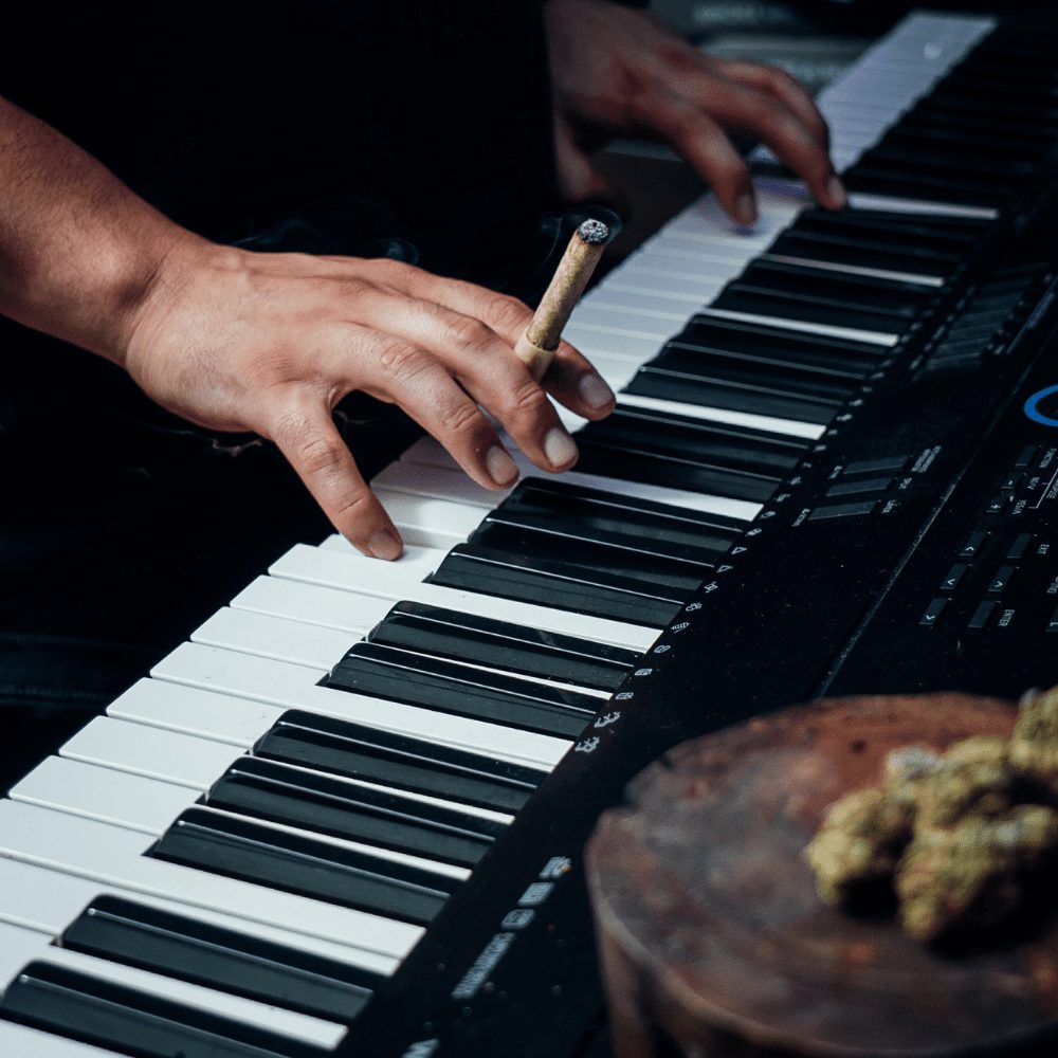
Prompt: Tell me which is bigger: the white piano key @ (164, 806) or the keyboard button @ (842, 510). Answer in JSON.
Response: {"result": "white piano key"}

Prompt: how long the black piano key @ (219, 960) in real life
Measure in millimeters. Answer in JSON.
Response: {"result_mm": 83}

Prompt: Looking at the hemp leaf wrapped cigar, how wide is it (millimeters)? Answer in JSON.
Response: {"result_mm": 11}

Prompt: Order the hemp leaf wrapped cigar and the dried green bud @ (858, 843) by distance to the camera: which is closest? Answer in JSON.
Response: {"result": "dried green bud"}

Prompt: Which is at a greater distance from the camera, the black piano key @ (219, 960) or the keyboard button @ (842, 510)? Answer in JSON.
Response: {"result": "keyboard button"}

